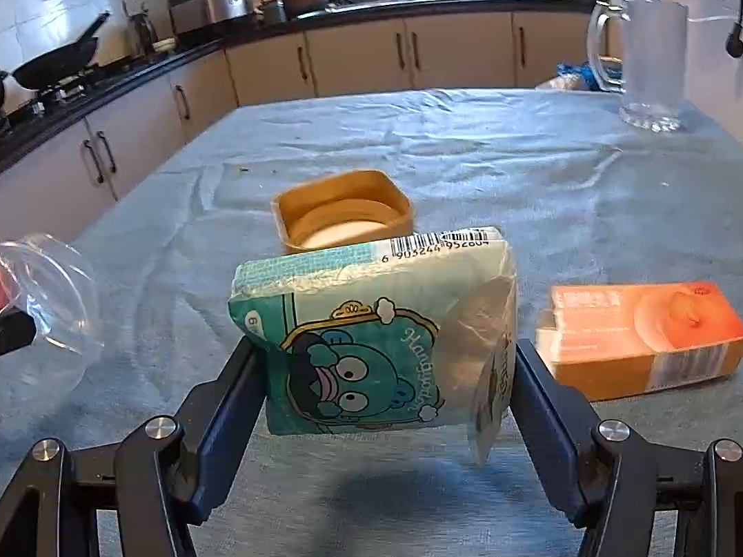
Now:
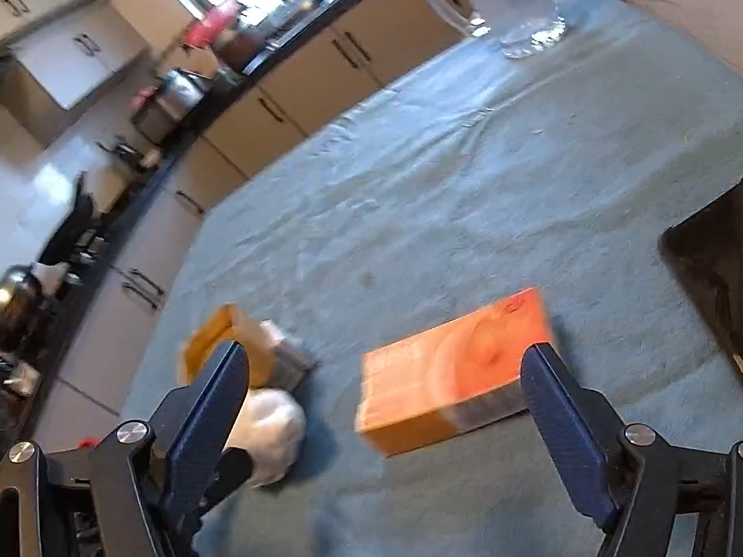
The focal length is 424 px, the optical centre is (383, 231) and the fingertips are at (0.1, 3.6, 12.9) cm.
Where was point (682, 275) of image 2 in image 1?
out of view
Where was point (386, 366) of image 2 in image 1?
[580, 304]
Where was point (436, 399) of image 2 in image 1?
[649, 345]
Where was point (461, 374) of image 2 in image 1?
[670, 329]
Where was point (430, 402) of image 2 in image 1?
[643, 346]
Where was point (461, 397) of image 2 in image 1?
[676, 347]
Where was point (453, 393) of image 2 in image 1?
[666, 342]
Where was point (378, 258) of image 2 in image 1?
[508, 217]
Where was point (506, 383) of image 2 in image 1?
[716, 345]
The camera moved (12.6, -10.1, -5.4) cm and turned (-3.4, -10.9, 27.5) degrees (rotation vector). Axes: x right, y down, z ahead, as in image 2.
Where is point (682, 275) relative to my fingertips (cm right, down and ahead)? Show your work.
Match in image 1: out of view, so can't triangulate
Depth by eye ≈ 15.8 cm
Right of the camera ≈ 13.7 cm
Down from the camera ≈ 2.0 cm
From the fingertips = (right, down, depth) - fingertips = (13.7, 2.0, 15.8) - (0.1, 3.6, 12.9) = (13.6, -1.6, 2.9) cm
Would closing now pinch that exact spot? no
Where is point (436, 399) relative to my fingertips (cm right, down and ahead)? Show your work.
Match in image 1: (649, 345)
Lens distortion: too large to triangulate
Depth by eye ≈ 18.2 cm
Right of the camera ≈ 2.4 cm
Down from the camera ≈ 7.7 cm
From the fingertips = (right, down, depth) - fingertips = (2.4, 7.7, 18.2) - (0.1, 3.6, 12.9) = (2.3, 4.1, 5.3) cm
Would closing now pinch that exact spot? no
